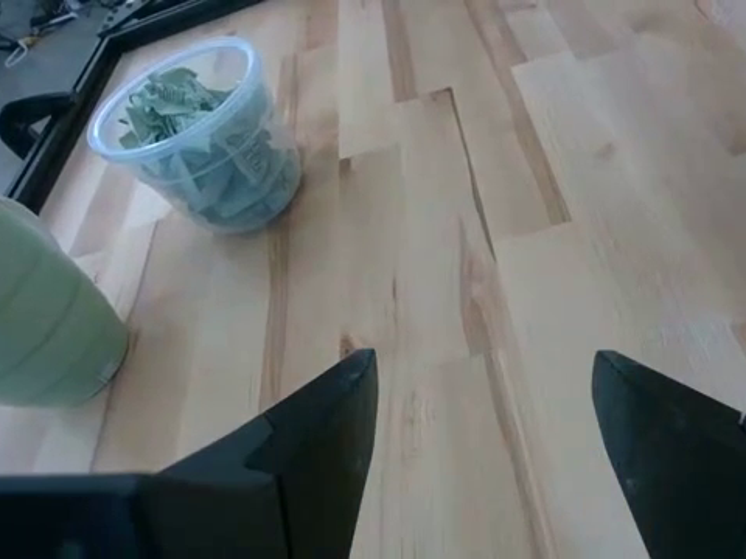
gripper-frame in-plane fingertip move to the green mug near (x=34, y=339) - 20.4 centimeters to the left, then 5.0 centimeters down
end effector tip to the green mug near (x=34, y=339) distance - 24.0 centimeters
